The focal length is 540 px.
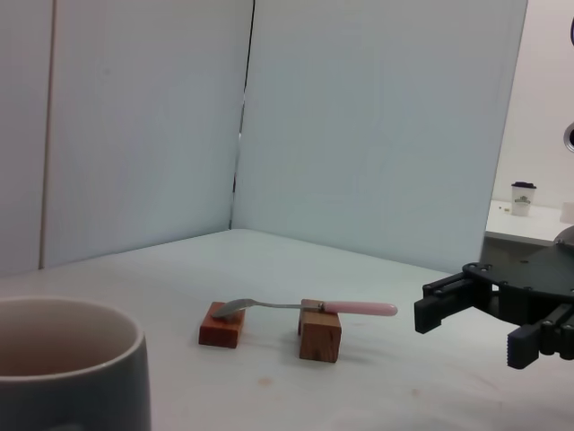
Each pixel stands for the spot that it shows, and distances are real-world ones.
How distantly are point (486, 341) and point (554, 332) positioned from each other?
0.266 meters

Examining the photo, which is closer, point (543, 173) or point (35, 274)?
point (35, 274)

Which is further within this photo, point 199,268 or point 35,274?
point 199,268

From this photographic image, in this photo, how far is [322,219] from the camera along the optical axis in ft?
2.876

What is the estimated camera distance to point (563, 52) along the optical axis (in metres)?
2.335

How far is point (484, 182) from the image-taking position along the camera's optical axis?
0.770 meters

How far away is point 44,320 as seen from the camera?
233mm

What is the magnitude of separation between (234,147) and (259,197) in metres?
0.094

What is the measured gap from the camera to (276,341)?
1.520 ft

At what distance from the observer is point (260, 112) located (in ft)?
2.947

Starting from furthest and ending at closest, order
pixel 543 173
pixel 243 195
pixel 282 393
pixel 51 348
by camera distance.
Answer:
pixel 543 173, pixel 243 195, pixel 282 393, pixel 51 348

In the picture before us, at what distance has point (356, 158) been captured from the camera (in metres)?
0.840

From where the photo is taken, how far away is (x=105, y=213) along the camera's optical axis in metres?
0.654

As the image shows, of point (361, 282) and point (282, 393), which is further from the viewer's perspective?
point (361, 282)

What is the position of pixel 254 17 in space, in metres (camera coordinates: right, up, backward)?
(-0.043, 0.321, -0.880)

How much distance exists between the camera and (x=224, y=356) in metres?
0.423

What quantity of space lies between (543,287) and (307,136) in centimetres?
59.8

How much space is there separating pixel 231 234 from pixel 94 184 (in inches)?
11.61

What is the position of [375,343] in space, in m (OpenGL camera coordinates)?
(0.084, -0.112, -0.487)

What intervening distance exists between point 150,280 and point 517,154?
2.232 meters

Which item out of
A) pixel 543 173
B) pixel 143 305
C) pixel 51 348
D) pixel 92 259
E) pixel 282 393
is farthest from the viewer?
pixel 543 173

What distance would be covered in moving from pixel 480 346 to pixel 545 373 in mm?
62

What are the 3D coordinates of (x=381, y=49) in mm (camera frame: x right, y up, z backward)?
(147, 245, -803)
